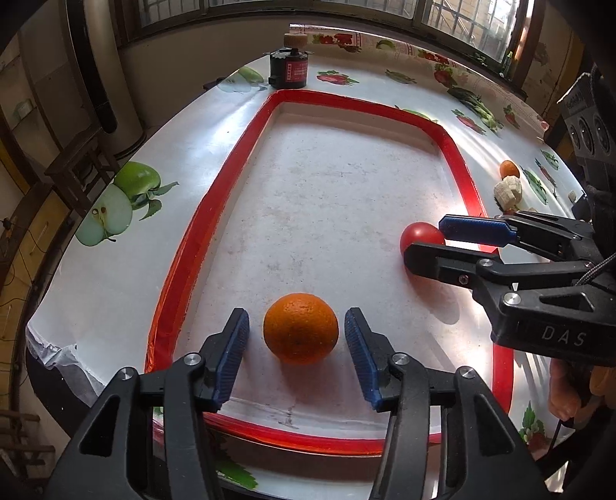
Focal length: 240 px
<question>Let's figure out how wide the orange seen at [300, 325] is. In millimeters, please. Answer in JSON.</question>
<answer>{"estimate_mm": 34}</answer>
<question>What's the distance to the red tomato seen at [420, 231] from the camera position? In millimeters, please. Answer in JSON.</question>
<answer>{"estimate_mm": 134}</answer>
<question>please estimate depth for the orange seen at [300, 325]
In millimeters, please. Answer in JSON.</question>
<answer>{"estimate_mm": 98}</answer>
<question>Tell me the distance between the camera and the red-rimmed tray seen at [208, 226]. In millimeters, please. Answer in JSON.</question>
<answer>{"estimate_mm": 140}</answer>
